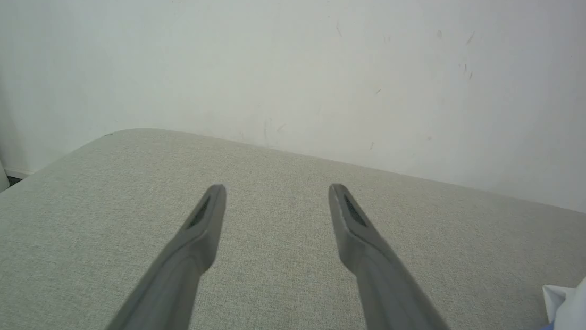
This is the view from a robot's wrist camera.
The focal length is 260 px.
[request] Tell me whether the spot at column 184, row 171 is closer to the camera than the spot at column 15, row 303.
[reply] Nope
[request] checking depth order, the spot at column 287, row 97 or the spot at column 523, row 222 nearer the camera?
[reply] The spot at column 523, row 222
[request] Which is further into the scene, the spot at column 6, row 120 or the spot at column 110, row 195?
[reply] The spot at column 6, row 120
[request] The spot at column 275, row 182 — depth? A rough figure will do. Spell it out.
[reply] Thirty-nine centimetres
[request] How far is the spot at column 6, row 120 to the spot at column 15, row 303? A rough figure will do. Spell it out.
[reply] Eighty-eight centimetres
